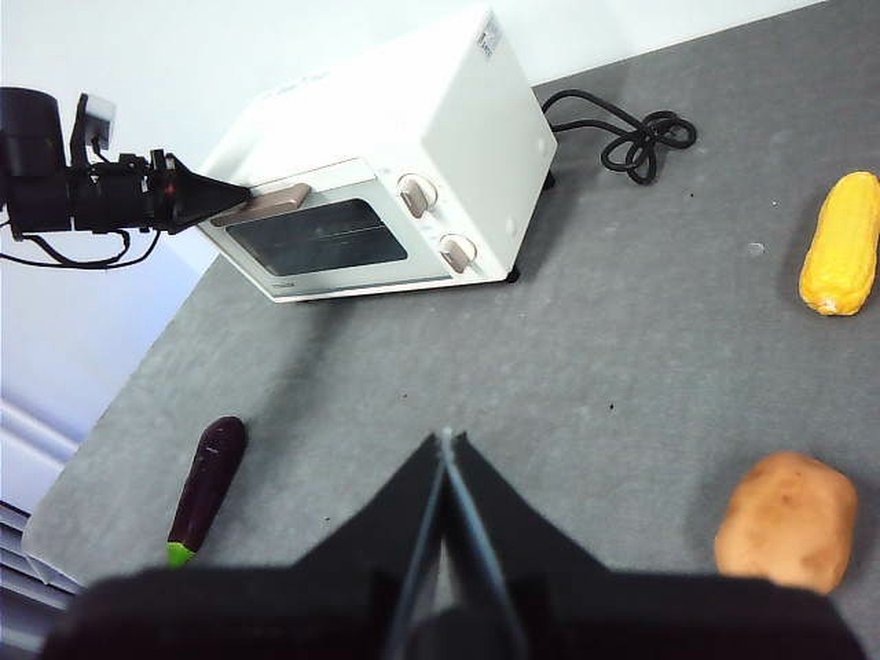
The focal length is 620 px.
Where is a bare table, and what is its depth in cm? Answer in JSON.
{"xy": [605, 356], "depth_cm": 52.5}
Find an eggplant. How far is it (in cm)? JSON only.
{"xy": [208, 475], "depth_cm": 65.3}
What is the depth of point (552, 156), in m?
0.69
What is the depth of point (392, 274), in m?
0.67
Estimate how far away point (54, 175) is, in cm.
52.1
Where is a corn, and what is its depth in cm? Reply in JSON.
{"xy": [840, 245], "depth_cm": 43.7}
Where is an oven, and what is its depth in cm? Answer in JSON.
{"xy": [399, 165], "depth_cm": 52.7}
